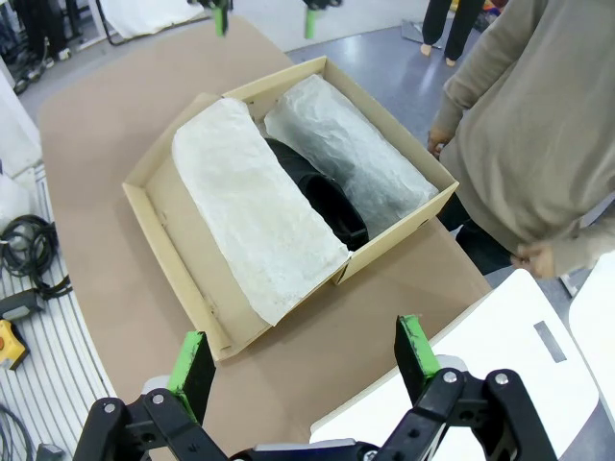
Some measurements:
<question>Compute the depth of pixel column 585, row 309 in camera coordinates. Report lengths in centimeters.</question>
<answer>51.9cm or so.</answer>
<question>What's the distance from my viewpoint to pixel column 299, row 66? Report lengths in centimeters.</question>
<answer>Roughly 55.4cm.</answer>
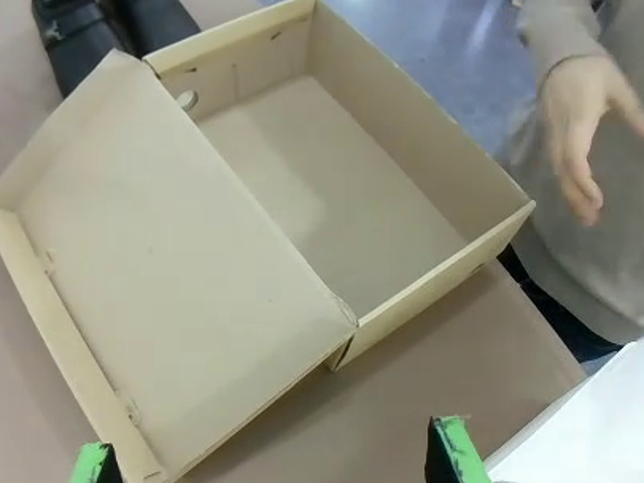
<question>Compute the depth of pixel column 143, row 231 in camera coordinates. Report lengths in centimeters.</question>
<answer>48.0cm or so.</answer>
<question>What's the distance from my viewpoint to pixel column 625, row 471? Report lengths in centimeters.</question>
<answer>Roughly 40.5cm.</answer>
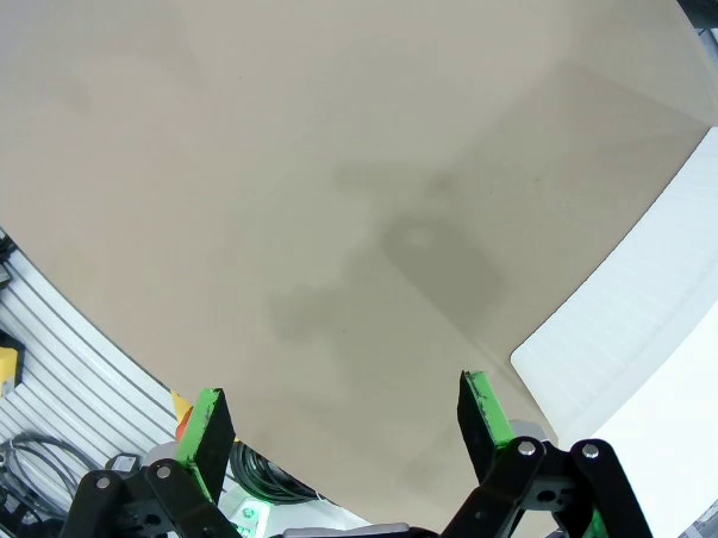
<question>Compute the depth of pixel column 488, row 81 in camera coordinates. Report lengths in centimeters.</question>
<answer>29.1cm or so.</answer>
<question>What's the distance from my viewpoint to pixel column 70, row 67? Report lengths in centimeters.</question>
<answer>Roughly 26.2cm.</answer>
